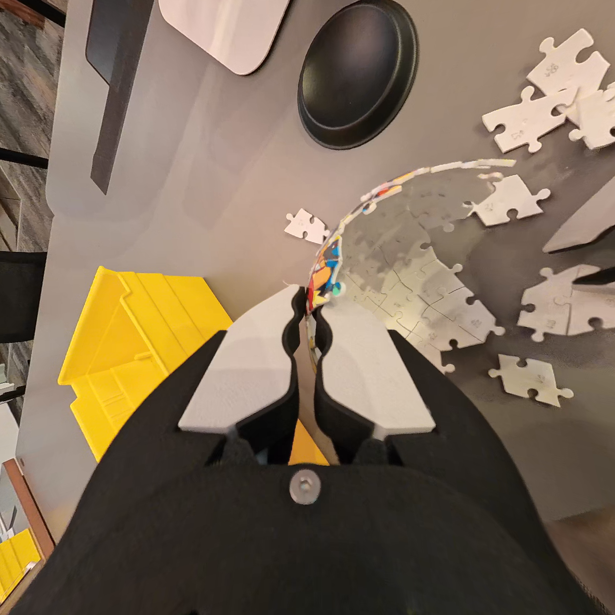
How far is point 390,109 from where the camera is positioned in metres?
0.178

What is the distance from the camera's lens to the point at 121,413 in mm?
333

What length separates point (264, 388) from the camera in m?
0.073

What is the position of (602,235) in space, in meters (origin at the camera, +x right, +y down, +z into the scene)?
(0.123, -0.030, 0.108)

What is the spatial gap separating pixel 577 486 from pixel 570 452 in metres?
0.024

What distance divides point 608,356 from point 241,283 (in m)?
0.282

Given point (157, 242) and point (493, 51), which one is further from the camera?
point (157, 242)

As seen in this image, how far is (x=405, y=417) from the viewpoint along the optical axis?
0.065m

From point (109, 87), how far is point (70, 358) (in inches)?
13.59

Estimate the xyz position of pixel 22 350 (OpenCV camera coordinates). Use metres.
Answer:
(-3.512, 0.527, 3.177)

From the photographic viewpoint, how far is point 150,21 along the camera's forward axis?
0.279m

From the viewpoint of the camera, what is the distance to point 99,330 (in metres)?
0.278

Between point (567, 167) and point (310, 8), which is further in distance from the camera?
point (310, 8)

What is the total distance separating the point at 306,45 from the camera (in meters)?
0.203

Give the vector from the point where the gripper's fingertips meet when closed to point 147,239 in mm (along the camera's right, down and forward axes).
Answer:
(-217, -82, 207)

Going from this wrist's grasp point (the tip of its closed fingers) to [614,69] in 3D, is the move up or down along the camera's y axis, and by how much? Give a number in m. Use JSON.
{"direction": "up", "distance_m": 0.109}

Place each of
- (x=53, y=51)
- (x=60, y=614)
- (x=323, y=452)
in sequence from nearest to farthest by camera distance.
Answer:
(x=60, y=614)
(x=323, y=452)
(x=53, y=51)

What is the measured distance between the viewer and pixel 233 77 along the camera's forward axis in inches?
9.47

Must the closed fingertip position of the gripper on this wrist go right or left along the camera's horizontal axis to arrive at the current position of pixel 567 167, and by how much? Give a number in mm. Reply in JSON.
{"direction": "right", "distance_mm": 145}

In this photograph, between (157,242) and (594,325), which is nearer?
(594,325)

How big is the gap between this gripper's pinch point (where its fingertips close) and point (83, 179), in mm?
478

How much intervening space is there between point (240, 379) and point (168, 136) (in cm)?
34.0

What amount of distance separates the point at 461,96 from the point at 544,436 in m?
0.225

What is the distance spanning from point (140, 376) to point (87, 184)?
12.21 inches

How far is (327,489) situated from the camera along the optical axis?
4.9 centimetres

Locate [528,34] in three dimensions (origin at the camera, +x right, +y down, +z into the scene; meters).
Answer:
(0.123, -0.151, 0.143)

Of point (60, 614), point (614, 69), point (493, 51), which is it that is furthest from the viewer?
point (493, 51)
